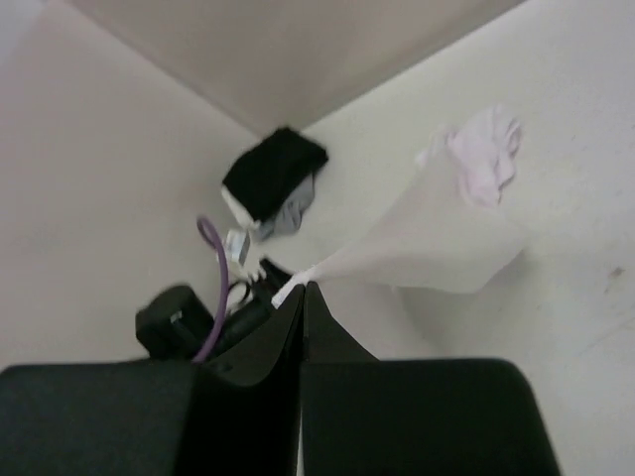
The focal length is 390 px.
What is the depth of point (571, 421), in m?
0.31
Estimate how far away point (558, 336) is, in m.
0.35
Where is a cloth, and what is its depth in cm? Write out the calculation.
Location: (483, 148)
Endpoints: (458, 180), (509, 111)
Apparent size = √((509 − 458)² + (180 − 111)²) = 86 px
Real size ≈ 10.6 cm
Distance = focal length × real size ÷ apparent size = 390 × 10.6 ÷ 86 = 48.1 cm
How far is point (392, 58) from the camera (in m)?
0.74
